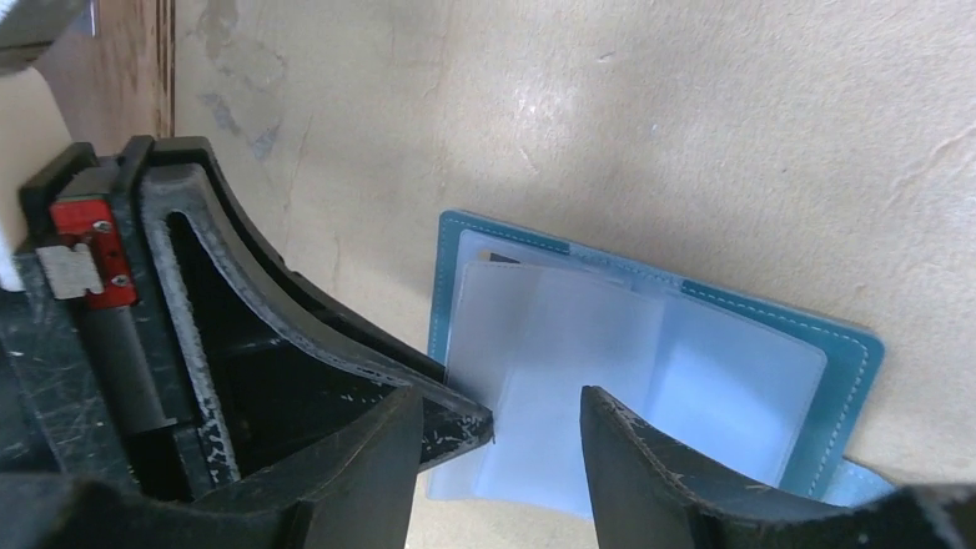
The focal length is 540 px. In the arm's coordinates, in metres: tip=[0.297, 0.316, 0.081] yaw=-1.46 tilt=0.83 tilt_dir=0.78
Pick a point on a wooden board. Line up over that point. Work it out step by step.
Wooden board: pixel (107, 71)
Where the gripper would land: (589, 354)
Error right in the image: about -0.323 m
Error up in the image: about 0.133 m
Image right, in the arm's axes = (cos(yaw), sin(yaw)) = (cos(-1.46), sin(-1.46)) = (0.111, -0.994)
Image up, in the arm's axes = (-sin(yaw), cos(yaw)) = (0.994, 0.111)
Move = error right * image right + error up * image up = -0.323 * (0.111, -0.994) + 0.133 * (0.994, 0.111) = (0.096, 0.336) m
New position = tip + move = (0.297, 0.316) + (0.096, 0.336) = (0.393, 0.652) m
Length of the move = sqrt(0.096^2 + 0.336^2) = 0.349 m
Lined up to begin with (within 0.02 m)? 0.349 >= 0.02, so no
